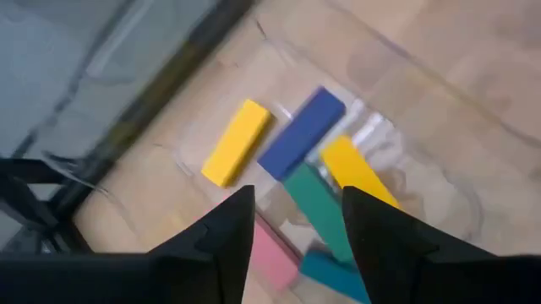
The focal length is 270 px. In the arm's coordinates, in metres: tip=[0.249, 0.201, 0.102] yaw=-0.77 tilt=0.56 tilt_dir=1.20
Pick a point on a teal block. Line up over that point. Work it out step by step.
Teal block: pixel (307, 187)
Going straight down, the gripper lands at: (317, 200)
Error right in the picture: about -0.007 m
Error up in the picture: about 0.010 m
Picture right, in the arm's axes = (cos(yaw), sin(yaw)) = (cos(-0.77), sin(-0.77)) = (0.718, -0.696)
Picture up, in the arm's axes = (-sin(yaw), cos(yaw)) = (0.696, 0.718)
Move = error right * picture right + error up * picture up = -0.007 * (0.718, -0.696) + 0.010 * (0.696, 0.718) = (0.002, 0.012) m
Goal = tip + move = (0.249, 0.201) + (0.002, 0.012) = (0.251, 0.213) m
Length of the move = sqrt(0.002^2 + 0.012^2) = 0.012 m
Already lined up (within 0.02 m)? 0.012 < 0.02, so yes
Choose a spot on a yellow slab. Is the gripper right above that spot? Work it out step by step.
Yellow slab: pixel (250, 119)
Going straight down, the gripper lands at: (317, 200)
Error right in the picture: about -0.050 m
Error up in the picture: about 0.064 m
Picture right, in the arm's axes = (cos(yaw), sin(yaw)) = (cos(-0.77), sin(-0.77)) = (0.718, -0.696)
Picture up, in the arm's axes = (-sin(yaw), cos(yaw)) = (0.696, 0.718)
Move = error right * picture right + error up * picture up = -0.050 * (0.718, -0.696) + 0.064 * (0.696, 0.718) = (0.009, 0.081) m
Goal = tip + move = (0.249, 0.201) + (0.009, 0.081) = (0.258, 0.282) m
Length of the move = sqrt(0.009^2 + 0.081^2) = 0.081 m
Lined up (within 0.02 m)? 0.081 >= 0.02, so no
